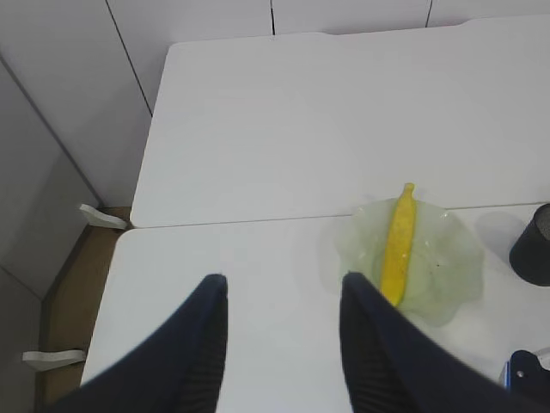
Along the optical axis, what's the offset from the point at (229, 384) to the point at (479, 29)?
Around 0.496 metres deeper.
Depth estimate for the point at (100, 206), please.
Roughly 1.718 metres.
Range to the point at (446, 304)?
Somewhere near 0.632 metres.
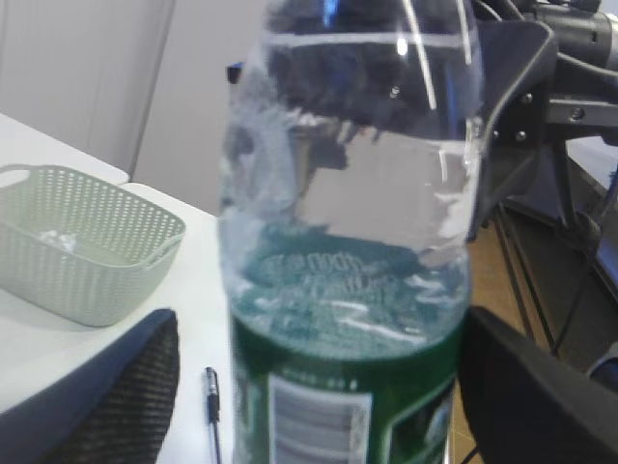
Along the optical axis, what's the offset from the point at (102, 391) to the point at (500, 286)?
Around 2.741 metres deeper.
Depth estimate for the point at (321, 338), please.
Roughly 0.089 metres.
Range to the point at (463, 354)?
Somewhere near 0.114 metres.
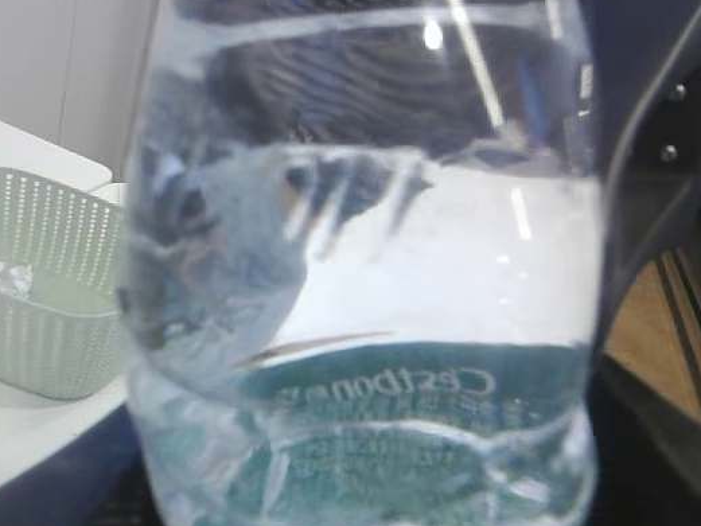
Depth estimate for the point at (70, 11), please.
Roughly 1.473 metres.
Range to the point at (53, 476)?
Somewhere near 0.081 metres.
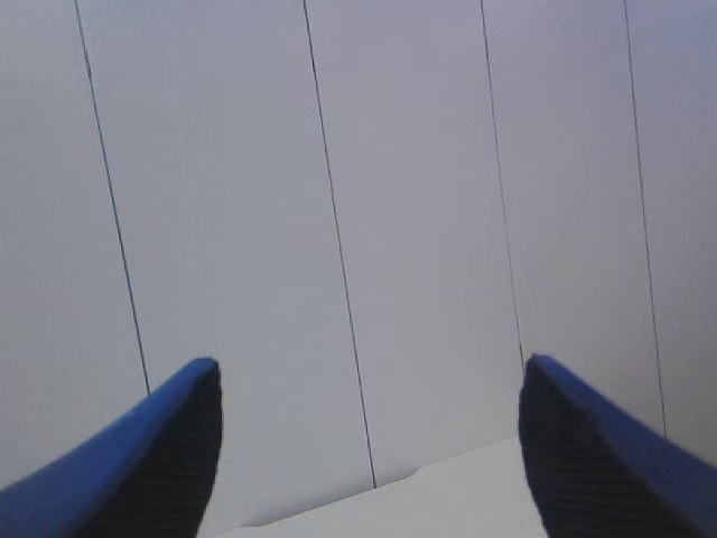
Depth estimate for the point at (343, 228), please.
Roughly 1.112 metres.
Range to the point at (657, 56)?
Somewhere near 1.355 metres.
